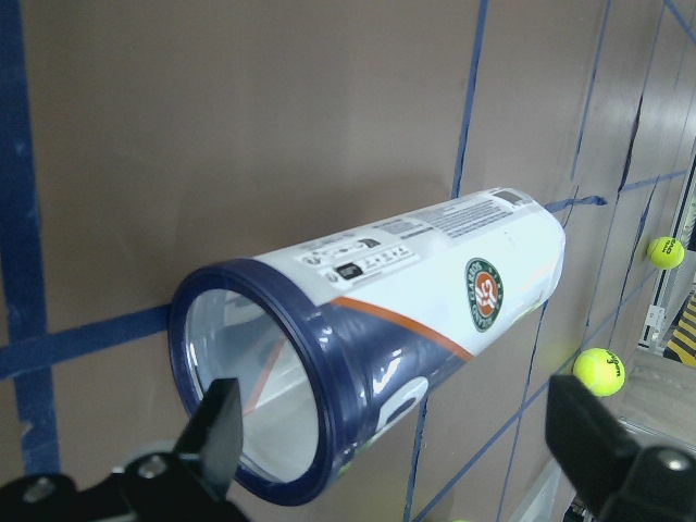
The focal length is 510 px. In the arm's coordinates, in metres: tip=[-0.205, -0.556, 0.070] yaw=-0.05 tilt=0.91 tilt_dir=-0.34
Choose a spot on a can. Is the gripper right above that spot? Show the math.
Can: pixel (337, 328)
Spot straight below the gripper: (393, 382)
Offset right in the image ≈ -0.014 m
Offset up in the image ≈ 0.023 m
Image right, in the arm's axes = (cos(yaw), sin(yaw)) = (cos(-0.05), sin(-0.05)) = (0.999, -0.050)
Image up, in the arm's axes = (-sin(yaw), cos(yaw)) = (0.050, 0.999)
Move = offset right × image right + offset up × image up = -0.014 × (0.999, -0.050) + 0.023 × (0.050, 0.999) = (-0.013, 0.024) m
Target = tip + move = (-0.205, -0.556) + (-0.013, 0.024) = (-0.218, -0.532) m
Distance to move = √((-0.013)² + 0.024²) = 0.027 m
Lined up (within 0.02 m)? 0.027 ≥ 0.02, so no
